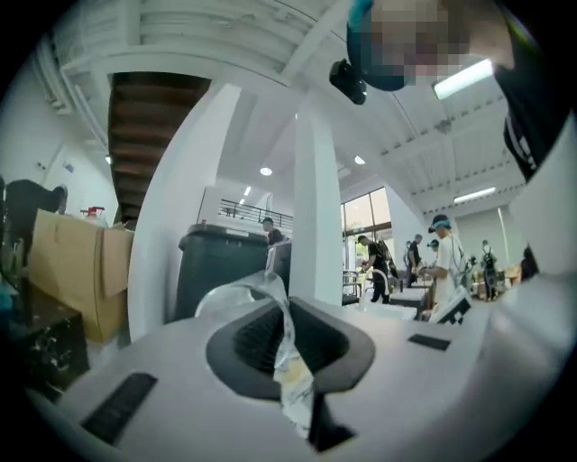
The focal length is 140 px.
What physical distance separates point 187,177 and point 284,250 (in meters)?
0.96

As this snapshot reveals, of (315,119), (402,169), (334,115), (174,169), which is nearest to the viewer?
(174,169)

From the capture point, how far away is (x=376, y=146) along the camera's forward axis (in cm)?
165.7

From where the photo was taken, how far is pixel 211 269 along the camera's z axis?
2.217 ft

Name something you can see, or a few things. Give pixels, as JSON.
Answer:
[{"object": "cup", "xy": [289, 374]}]

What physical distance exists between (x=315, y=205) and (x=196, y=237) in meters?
0.67

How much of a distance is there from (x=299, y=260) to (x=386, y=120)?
6.808 feet

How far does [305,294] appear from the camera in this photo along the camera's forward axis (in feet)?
2.14

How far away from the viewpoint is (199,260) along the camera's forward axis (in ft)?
2.15

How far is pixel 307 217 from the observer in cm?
75.0

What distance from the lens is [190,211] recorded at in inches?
47.87

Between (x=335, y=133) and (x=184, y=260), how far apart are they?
186.1 cm

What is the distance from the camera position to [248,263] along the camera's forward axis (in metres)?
0.81

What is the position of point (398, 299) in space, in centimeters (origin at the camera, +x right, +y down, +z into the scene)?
(140.8, 86.9, 133.4)

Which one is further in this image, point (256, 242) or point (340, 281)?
point (256, 242)

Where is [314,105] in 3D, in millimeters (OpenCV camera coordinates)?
(245, -1136, 957)

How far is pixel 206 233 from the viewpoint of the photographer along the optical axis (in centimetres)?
68.2

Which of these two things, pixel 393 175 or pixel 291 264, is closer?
pixel 291 264
